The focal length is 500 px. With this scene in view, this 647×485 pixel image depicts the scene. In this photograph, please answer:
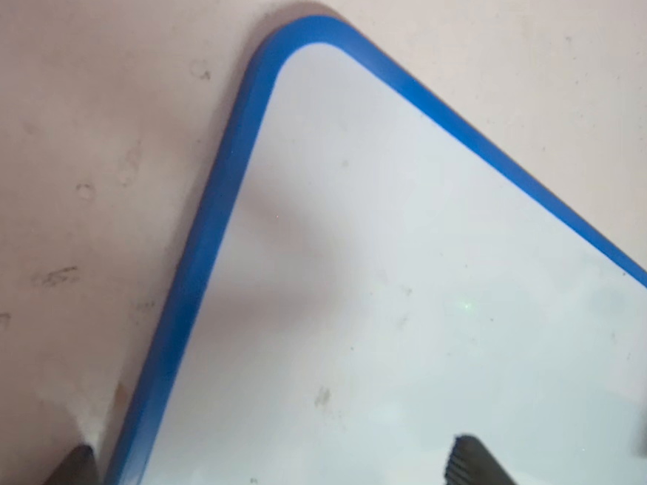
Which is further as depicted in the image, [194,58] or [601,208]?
[601,208]

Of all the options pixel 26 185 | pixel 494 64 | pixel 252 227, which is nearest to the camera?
pixel 26 185

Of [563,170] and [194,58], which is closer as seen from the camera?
[194,58]

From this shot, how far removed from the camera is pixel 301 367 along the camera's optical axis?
128 millimetres

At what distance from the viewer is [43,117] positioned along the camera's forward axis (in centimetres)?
8.0

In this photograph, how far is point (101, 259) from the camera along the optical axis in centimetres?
9.1

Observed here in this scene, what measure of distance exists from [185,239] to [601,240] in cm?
19.2

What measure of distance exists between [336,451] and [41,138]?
106mm

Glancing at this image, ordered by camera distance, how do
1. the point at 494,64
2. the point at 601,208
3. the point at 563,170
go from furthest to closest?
the point at 601,208, the point at 563,170, the point at 494,64

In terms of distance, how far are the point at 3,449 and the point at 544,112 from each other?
18.5cm

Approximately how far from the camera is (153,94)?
0.302 ft

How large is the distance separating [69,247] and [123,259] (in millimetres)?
11

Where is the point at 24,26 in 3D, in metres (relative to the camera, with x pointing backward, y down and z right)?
(-0.076, -0.034, -0.051)

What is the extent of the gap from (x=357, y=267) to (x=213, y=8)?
0.233 ft

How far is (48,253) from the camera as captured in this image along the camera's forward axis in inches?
3.32

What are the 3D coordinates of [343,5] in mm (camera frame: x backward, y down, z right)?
(-119, -55, 4)

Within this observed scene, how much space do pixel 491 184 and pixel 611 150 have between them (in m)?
0.087

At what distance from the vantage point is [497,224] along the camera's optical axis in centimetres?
17.4

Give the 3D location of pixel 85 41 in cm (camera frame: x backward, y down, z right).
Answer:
(-8.2, -3.4, -4.3)

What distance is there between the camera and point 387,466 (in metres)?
0.155

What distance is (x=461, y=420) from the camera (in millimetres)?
176

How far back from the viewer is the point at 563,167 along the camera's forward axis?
19.8cm

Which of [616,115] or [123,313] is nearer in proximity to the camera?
[123,313]
